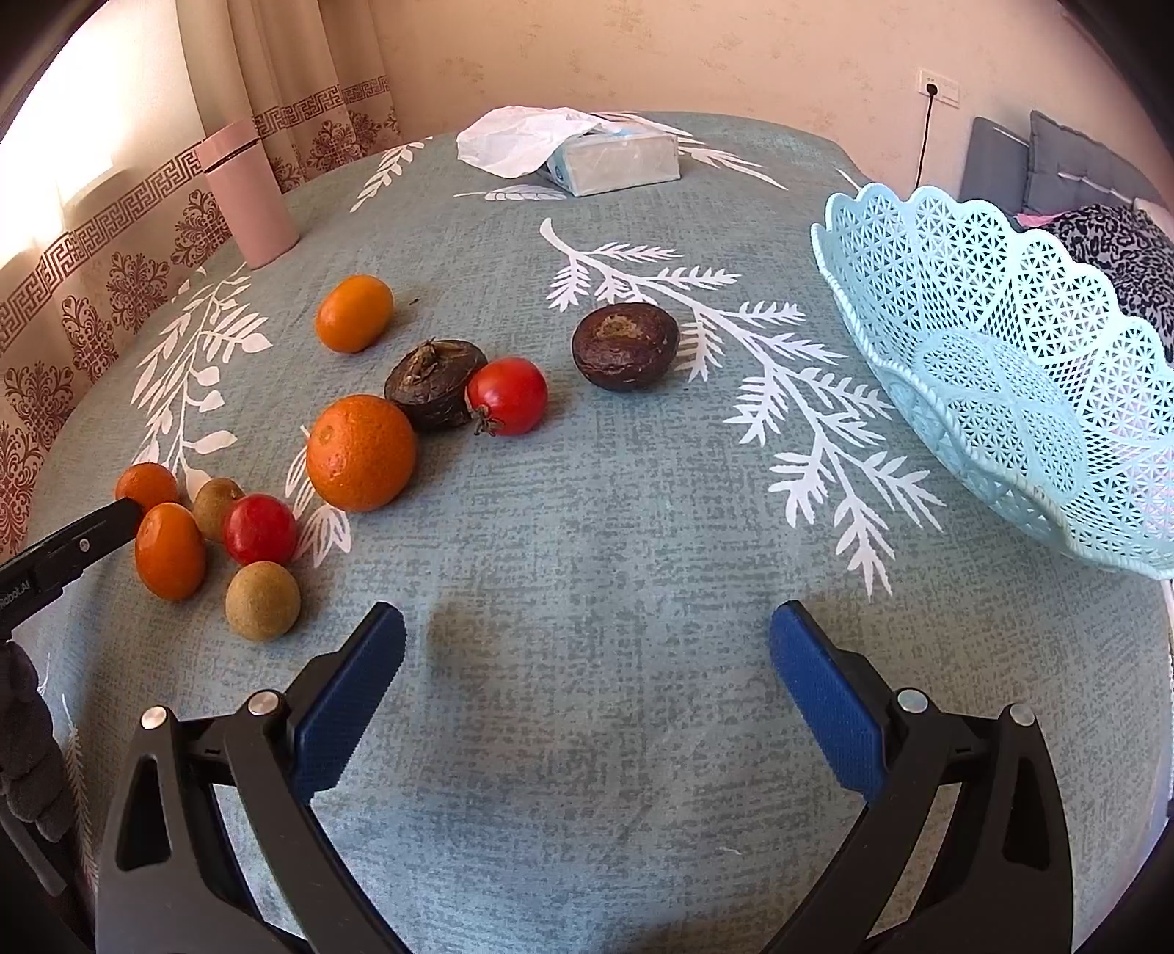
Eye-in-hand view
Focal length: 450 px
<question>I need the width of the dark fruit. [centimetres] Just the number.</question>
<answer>3.8</answer>
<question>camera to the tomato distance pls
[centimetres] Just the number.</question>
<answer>14.5</answer>
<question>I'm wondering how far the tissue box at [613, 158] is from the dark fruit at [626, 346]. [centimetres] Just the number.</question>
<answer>22.0</answer>
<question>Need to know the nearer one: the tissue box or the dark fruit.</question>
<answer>dark fruit</answer>
